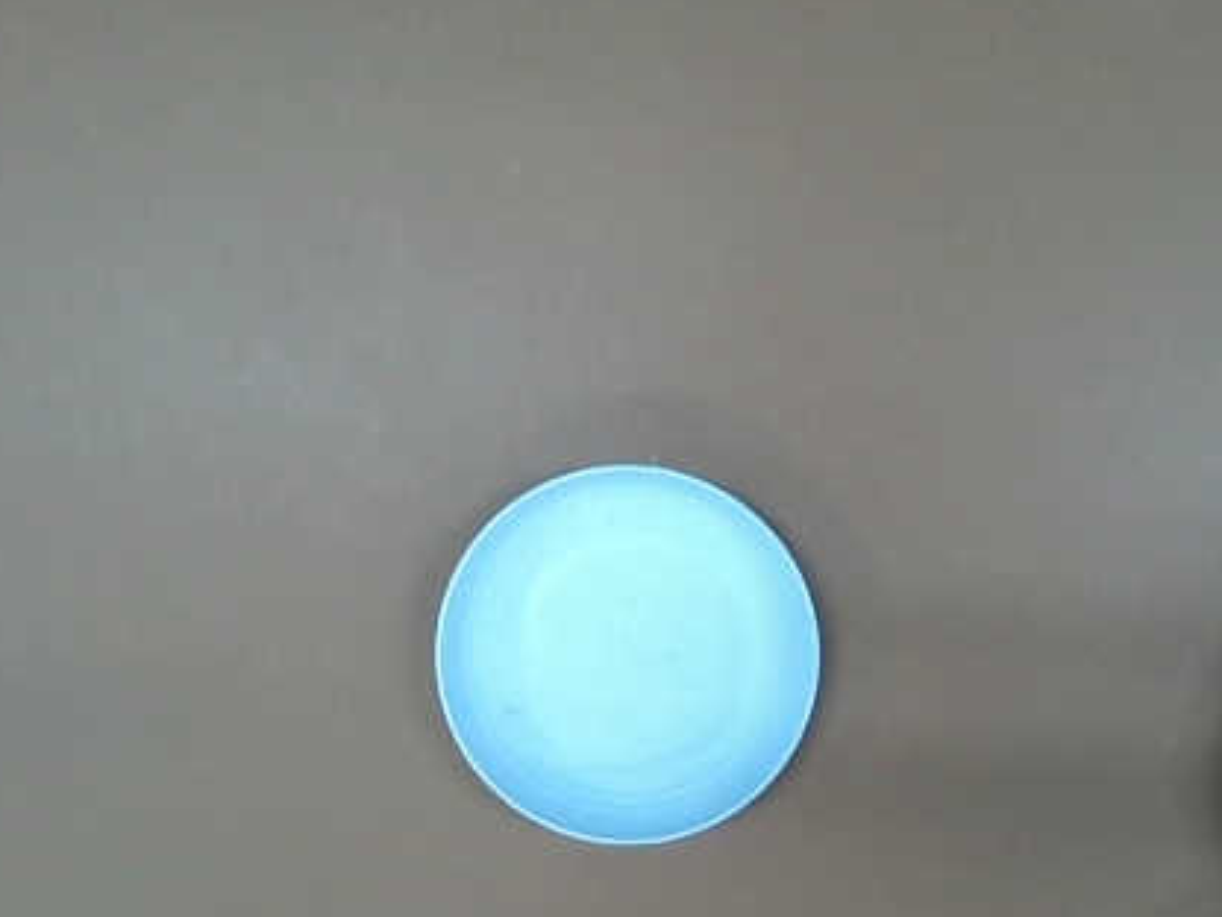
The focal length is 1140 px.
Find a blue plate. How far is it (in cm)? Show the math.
Location: (627, 651)
Edges: (436, 655), (821, 655)
Apparent size = 821 - 436 = 385 px
Actual size ≈ 19.9 cm
Depth = focal length * actual size / apparent size = 1140 * 19.9 / 385 = 58.9 cm
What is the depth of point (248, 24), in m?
0.58
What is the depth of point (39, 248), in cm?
58.8
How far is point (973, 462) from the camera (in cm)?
61.1
